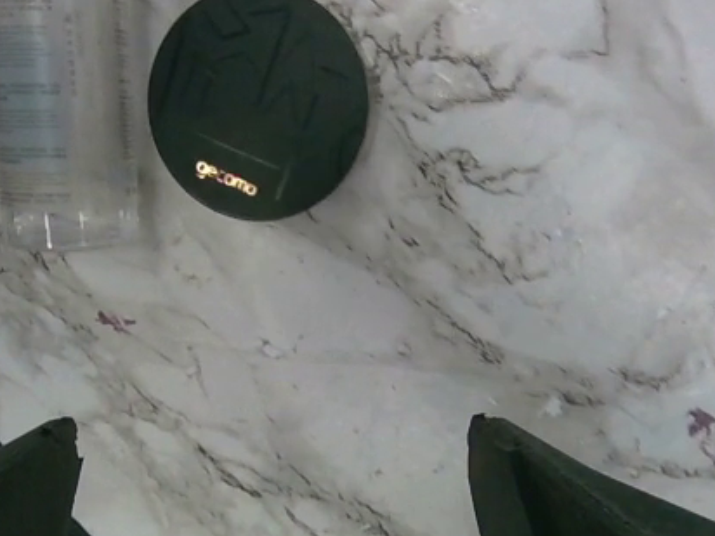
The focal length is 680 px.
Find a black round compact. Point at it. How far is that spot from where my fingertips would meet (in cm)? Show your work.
Where the fingertips would meet: pixel (275, 434), depth ≈ 14.9 cm
Black round compact: pixel (259, 96), depth ≈ 18.3 cm
Forward = object depth − fingertip depth = 18.3 − 14.9 = 3.4 cm
Right of the fingertips ≈ -0.6 cm
Down from the fingertips ≈ -8.7 cm
Distance = √(forward² + right² + down²) = √(3.4² + (-0.6)² + (-8.7)²) = 9.4 cm
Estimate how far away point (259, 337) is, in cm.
23.6
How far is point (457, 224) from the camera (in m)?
0.212
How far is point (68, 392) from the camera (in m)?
0.258
